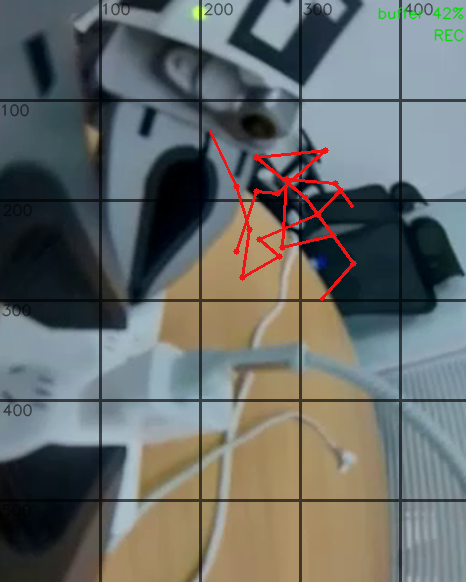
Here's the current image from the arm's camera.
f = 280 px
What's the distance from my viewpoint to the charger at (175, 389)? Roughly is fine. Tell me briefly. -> Estimated at 0.1 m.
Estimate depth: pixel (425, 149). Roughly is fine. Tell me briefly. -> Its depth is about 1.5 m.
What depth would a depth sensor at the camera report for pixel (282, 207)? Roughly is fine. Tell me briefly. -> Its depth is about 1.5 m.
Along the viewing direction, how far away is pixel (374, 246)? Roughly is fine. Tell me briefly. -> Roughly 1.2 m from the viewpoint.
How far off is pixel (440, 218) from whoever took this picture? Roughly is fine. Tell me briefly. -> The depth is 1.4 m.
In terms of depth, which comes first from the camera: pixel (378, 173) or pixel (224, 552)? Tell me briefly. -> Pixel (224, 552) is in front.
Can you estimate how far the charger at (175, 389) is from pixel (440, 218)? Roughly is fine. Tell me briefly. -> Best guess: 1.7 m.
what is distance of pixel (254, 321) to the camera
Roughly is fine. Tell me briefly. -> It's roughly 0.3 m from the lens.
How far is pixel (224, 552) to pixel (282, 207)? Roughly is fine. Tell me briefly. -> I'd say 1.5 m.
